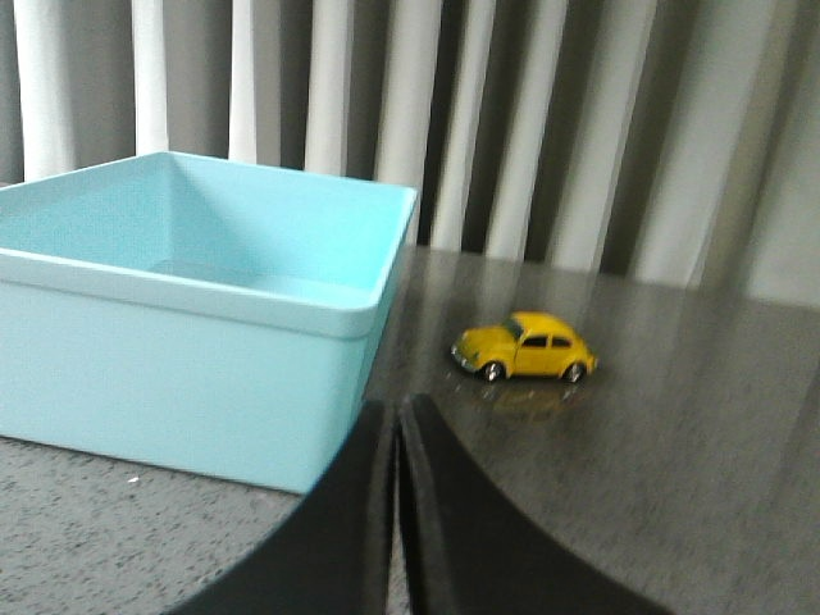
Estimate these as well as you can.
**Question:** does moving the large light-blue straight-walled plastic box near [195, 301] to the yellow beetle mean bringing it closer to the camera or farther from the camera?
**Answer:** Farther.

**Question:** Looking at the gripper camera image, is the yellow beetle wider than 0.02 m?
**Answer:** Yes.

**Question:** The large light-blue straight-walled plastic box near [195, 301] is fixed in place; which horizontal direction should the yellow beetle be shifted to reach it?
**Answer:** Left.

